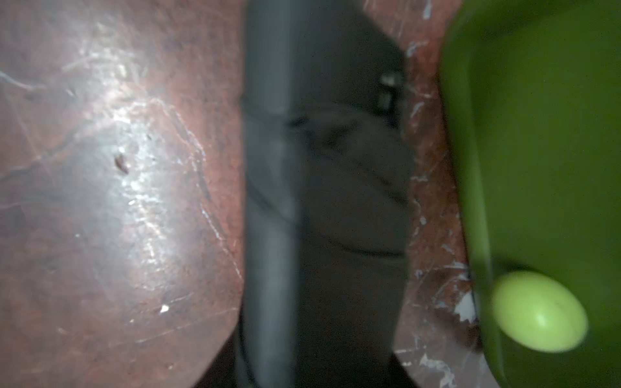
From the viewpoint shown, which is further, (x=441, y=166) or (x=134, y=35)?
(x=441, y=166)

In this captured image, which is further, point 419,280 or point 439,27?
point 419,280

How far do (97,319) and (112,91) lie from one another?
85 millimetres

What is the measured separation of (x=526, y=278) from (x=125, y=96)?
150 millimetres

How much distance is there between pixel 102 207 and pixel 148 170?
0.021 m

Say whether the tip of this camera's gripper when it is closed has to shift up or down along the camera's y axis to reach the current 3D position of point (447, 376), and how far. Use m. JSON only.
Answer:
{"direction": "down", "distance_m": 0.058}

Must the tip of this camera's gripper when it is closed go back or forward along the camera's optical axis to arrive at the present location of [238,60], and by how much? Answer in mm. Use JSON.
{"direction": "back", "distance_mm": 20}

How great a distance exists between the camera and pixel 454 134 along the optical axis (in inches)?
3.46

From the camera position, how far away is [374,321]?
0.075 meters

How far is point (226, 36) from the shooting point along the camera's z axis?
7.3 cm

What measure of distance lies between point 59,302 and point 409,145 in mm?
153

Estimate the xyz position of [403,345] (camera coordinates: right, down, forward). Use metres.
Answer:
(0.058, 0.080, 0.125)

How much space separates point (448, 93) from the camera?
3.27 inches

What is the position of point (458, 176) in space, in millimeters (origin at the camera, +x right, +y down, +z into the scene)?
(68, -8, 95)

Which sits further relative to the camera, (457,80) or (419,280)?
(419,280)

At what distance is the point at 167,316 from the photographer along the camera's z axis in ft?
0.310

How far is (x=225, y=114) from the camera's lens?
0.079m

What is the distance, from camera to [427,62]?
0.283 feet

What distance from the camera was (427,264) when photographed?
4.42 inches

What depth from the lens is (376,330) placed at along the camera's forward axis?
0.074m

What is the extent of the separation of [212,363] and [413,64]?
0.120m

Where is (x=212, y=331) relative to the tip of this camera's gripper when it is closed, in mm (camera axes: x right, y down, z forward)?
(-43, 8, 5)

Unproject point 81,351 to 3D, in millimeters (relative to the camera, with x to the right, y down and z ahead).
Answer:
(-94, 62, 92)

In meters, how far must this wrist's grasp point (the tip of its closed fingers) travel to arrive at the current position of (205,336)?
0.047
